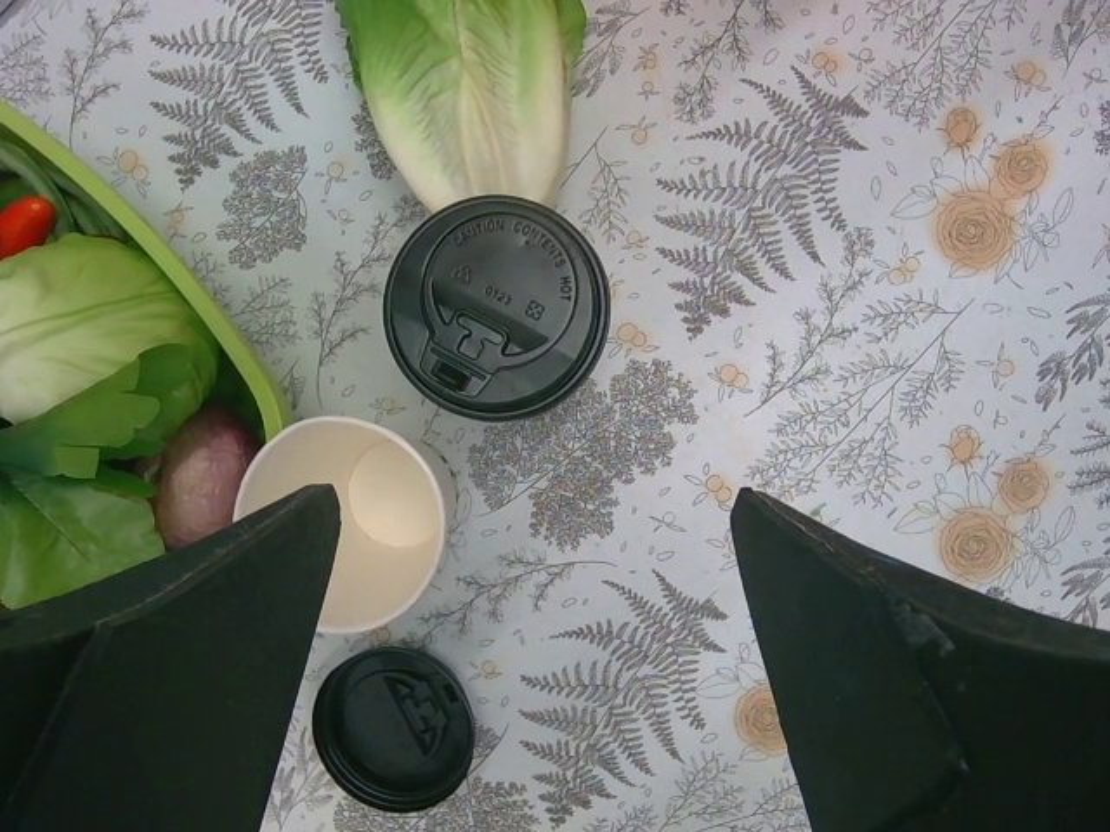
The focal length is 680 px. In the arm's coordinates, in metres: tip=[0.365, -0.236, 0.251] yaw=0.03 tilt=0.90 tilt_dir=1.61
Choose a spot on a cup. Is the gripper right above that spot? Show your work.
Cup: pixel (394, 489)
Spot straight below the gripper: (548, 465)
Error right in the image ≈ -0.085 m
Error up in the image ≈ -0.013 m
Image right, in the arm's axes = (cos(yaw), sin(yaw)) = (cos(0.03), sin(0.03)) = (1.000, 0.030)
Image up, in the arm's axes = (-sin(yaw), cos(yaw)) = (-0.030, 1.000)
Move = error right × image right + error up × image up = -0.085 × (1.000, 0.030) + (-0.013) × (-0.030, 1.000) = (-0.085, -0.016) m
Target = tip + move = (0.365, -0.236) + (-0.085, -0.016) = (0.280, -0.252) m
Length of the move = √((-0.085)² + (-0.016)²) = 0.086 m
Lined up (within 0.02 m)? 0.086 ≥ 0.02, so no
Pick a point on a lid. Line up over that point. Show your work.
Lid: pixel (498, 286)
Spot straight below the gripper: (548, 465)
Error right in the image ≈ -0.018 m
Error up in the image ≈ 0.074 m
Image right, in the arm's axes = (cos(yaw), sin(yaw)) = (cos(0.03), sin(0.03)) = (1.000, 0.030)
Image up, in the arm's axes = (-sin(yaw), cos(yaw)) = (-0.030, 1.000)
Move = error right × image right + error up × image up = -0.018 × (1.000, 0.030) + 0.074 × (-0.030, 1.000) = (-0.020, 0.073) m
Target = tip + move = (0.365, -0.236) + (-0.020, 0.073) = (0.345, -0.163) m
Length of the move = √((-0.020)² + 0.073²) = 0.076 m
Lined up already (within 0.02 m)? 0.076 ≥ 0.02, so no
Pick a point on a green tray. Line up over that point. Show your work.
Green tray: pixel (75, 172)
Spot straight below the gripper: (548, 465)
Error right in the image ≈ -0.214 m
Error up in the image ≈ 0.135 m
Image right, in the arm's axes = (cos(yaw), sin(yaw)) = (cos(0.03), sin(0.03)) = (1.000, 0.030)
Image up, in the arm's axes = (-sin(yaw), cos(yaw)) = (-0.030, 1.000)
Move = error right × image right + error up × image up = -0.214 × (1.000, 0.030) + 0.135 × (-0.030, 1.000) = (-0.218, 0.129) m
Target = tip + move = (0.365, -0.236) + (-0.218, 0.129) = (0.147, -0.107) m
Length of the move = √((-0.218)² + 0.129²) = 0.253 m
Lined up already (within 0.02 m)? 0.253 ≥ 0.02, so no
